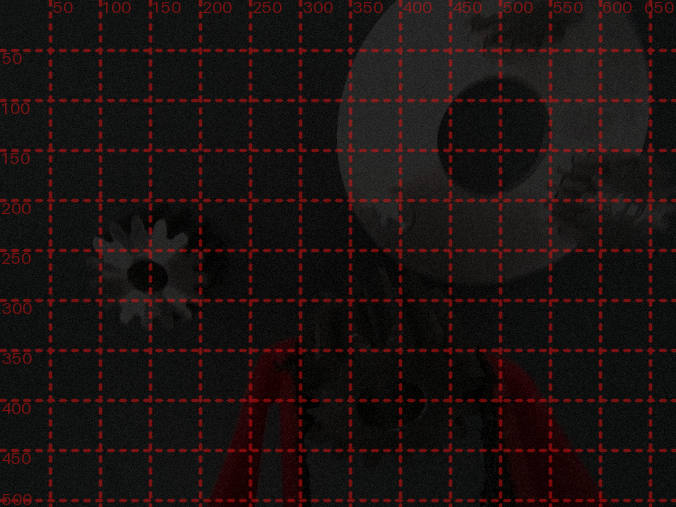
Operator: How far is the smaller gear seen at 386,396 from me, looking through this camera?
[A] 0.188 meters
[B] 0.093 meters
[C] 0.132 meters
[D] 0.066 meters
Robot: [B] 0.093 meters
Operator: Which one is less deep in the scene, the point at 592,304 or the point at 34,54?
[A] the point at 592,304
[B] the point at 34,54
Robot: [B] the point at 34,54
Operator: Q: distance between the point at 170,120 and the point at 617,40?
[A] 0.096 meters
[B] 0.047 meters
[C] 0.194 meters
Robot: [C] 0.194 meters
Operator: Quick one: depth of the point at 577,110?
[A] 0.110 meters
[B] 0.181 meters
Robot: [B] 0.181 meters
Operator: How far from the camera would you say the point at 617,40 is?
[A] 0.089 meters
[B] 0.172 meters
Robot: [B] 0.172 meters
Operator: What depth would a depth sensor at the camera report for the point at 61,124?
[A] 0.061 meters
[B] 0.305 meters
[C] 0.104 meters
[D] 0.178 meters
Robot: [D] 0.178 meters
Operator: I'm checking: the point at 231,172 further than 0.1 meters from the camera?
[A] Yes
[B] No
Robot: [A] Yes
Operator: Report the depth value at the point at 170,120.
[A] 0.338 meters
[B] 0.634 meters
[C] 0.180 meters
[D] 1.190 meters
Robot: [C] 0.180 meters
